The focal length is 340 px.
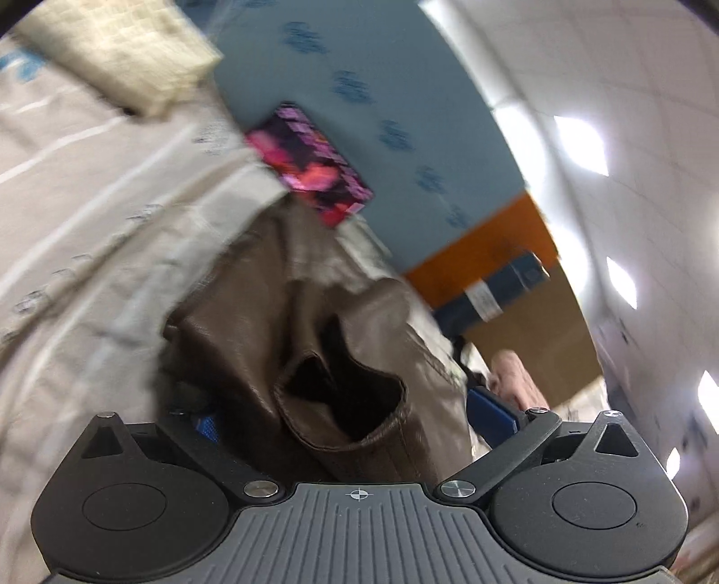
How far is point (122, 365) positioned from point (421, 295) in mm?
524

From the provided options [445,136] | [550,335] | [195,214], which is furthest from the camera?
[550,335]

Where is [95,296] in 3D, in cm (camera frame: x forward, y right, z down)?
(10.2, -10.6, -0.5)

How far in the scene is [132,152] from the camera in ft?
0.506

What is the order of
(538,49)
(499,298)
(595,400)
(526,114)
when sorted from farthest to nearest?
(526,114)
(538,49)
(595,400)
(499,298)

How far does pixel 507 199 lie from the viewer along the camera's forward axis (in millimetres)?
477

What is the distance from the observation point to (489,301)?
55.3cm

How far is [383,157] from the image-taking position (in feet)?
1.293

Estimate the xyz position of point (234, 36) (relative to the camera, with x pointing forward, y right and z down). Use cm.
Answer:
(25.0, -13.7, -29.2)

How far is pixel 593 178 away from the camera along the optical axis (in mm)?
2947

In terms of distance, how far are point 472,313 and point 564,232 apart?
4518 mm

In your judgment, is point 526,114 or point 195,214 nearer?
point 195,214

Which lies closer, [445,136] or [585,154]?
[445,136]

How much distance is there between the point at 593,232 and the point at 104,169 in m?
5.198

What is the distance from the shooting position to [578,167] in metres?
3.140

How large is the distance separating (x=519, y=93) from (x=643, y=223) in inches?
82.13

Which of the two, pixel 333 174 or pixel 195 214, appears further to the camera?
pixel 333 174

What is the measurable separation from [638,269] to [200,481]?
458.7cm

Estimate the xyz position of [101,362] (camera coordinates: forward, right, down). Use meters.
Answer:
(0.094, -0.095, 0.020)

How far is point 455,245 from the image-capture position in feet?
1.768

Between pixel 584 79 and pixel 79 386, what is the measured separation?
3.274 meters

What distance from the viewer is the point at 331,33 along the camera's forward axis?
0.891ft

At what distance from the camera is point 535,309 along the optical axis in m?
0.643
